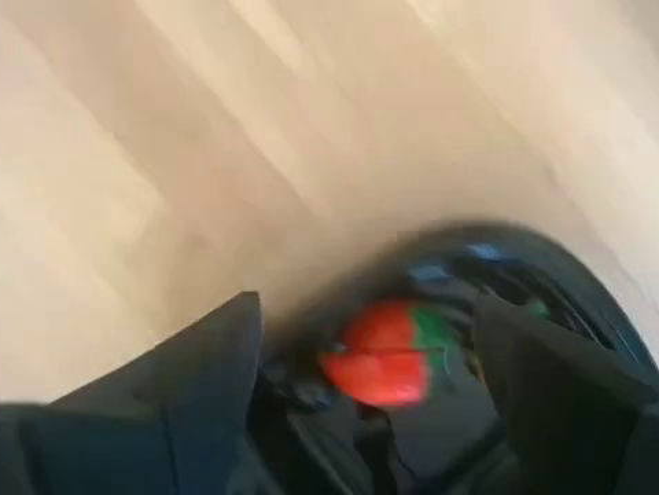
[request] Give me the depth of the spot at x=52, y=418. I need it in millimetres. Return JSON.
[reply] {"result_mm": 38}
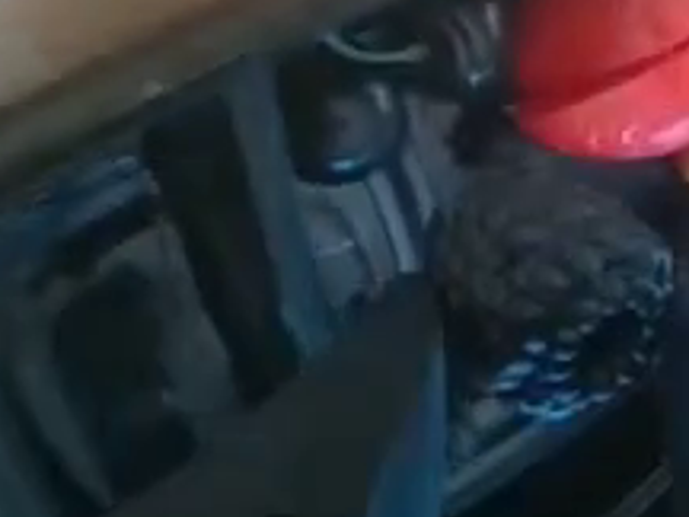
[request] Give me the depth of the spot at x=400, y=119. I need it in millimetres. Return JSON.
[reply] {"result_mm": 174}
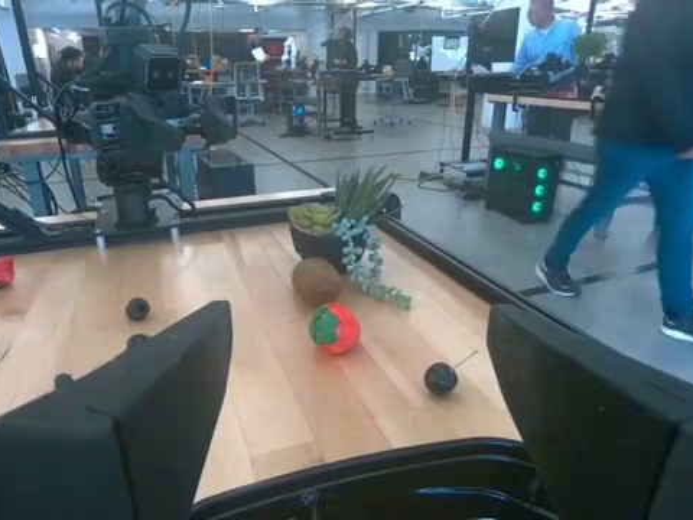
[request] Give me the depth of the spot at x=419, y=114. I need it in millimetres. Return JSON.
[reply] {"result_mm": 4447}
